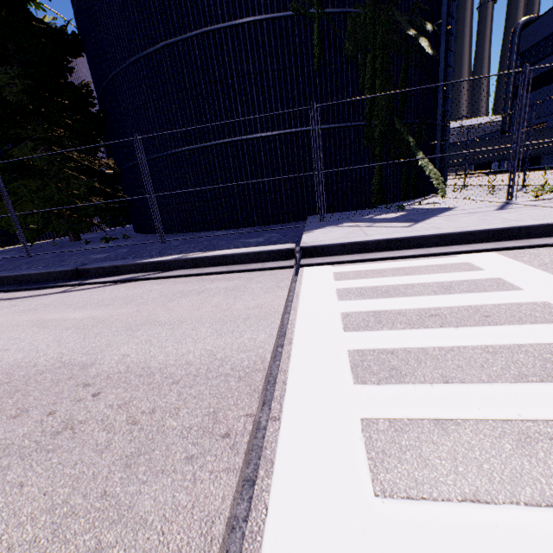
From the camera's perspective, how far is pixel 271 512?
1169mm

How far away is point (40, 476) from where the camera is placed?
1.47m

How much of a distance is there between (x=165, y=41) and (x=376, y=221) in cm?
884

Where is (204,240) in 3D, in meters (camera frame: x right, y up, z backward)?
(-2.18, 1.08, -8.34)

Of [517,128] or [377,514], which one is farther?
[517,128]

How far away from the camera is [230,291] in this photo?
13.0 ft

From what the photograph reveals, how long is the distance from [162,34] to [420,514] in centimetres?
1231

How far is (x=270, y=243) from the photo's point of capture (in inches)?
270

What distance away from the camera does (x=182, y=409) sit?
5.95 feet

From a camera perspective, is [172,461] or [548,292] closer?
[172,461]

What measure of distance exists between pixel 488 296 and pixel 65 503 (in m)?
3.60

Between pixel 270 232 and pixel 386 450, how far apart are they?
281 inches

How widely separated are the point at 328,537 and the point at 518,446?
100cm

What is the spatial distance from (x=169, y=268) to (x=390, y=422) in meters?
4.86

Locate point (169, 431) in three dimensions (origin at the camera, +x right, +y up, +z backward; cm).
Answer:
(-64, -93, -166)

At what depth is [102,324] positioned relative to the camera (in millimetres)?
3379

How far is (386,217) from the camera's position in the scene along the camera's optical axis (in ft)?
23.6

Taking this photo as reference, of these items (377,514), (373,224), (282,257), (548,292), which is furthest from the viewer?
(373,224)

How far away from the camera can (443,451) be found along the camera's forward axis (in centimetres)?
133

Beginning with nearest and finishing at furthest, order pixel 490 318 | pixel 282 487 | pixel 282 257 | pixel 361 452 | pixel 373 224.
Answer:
1. pixel 282 487
2. pixel 361 452
3. pixel 490 318
4. pixel 282 257
5. pixel 373 224

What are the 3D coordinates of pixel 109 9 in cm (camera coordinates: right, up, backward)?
(-572, 912, -946)

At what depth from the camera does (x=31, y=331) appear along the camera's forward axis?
345 cm

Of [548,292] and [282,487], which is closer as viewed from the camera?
[282,487]
